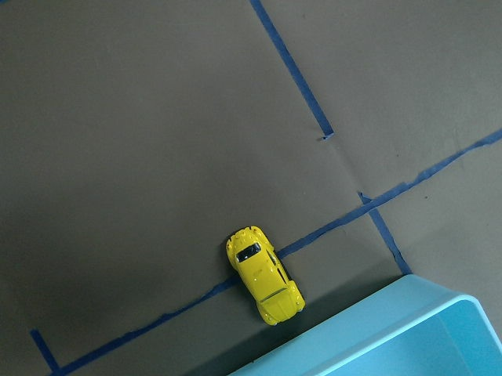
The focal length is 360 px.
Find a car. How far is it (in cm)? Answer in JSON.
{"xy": [252, 254], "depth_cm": 37.0}
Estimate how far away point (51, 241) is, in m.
0.403
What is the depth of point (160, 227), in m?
0.401
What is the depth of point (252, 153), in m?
0.395
